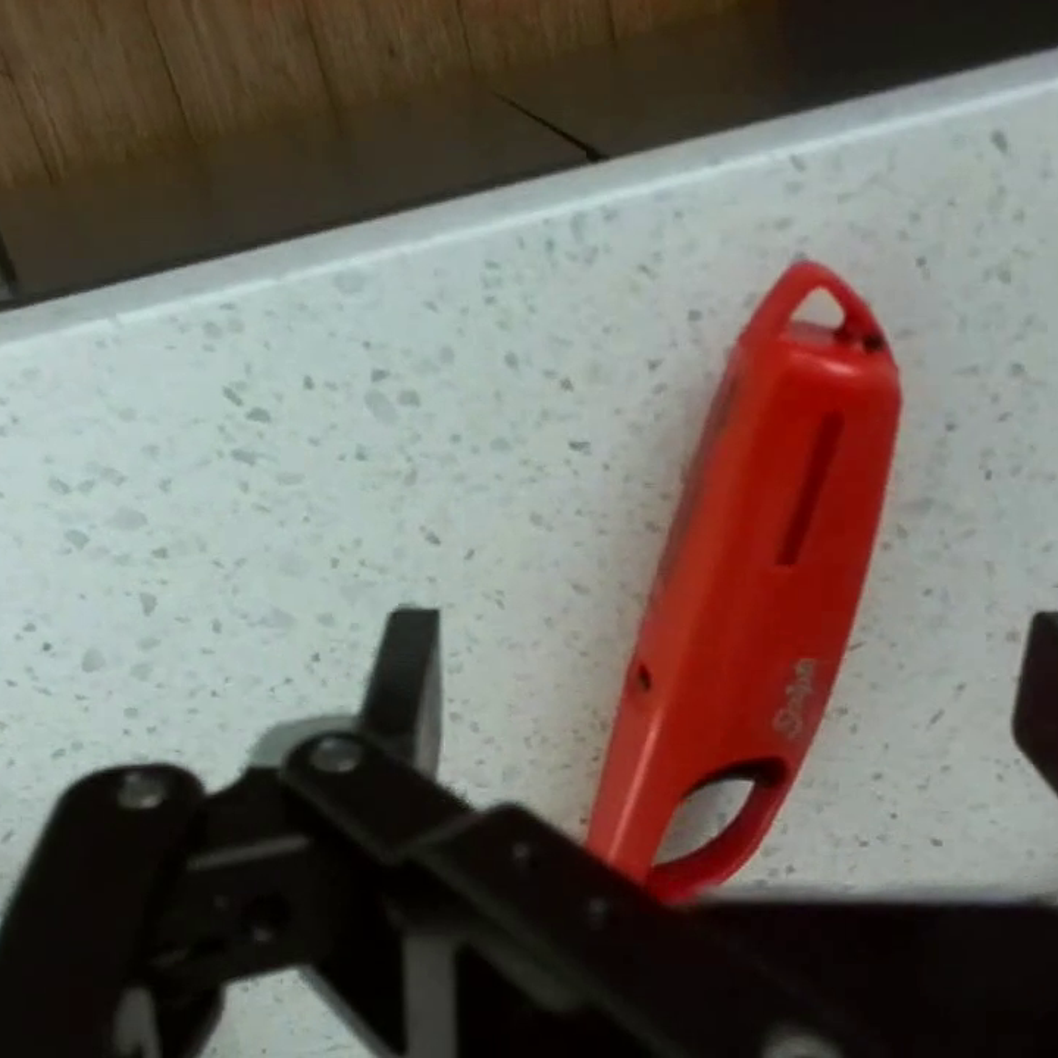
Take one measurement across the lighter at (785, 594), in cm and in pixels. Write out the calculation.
Physical span ≈ 3.9 cm
Opposite edges: (661, 556), (856, 617)
Span in the image = √((856 − 661)² + (617 − 556)²) = 204 px
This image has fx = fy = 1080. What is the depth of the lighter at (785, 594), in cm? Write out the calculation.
Distance = focal length × physical span / span in the image = 1080 × 3.9 / 204 = 20.6 cm
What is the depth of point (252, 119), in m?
1.060
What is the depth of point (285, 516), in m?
0.210
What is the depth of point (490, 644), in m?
0.229
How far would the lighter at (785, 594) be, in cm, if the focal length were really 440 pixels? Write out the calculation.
Distance = focal length × physical span / span in the image = 440 × 3.9 / 204 = 8.4 cm
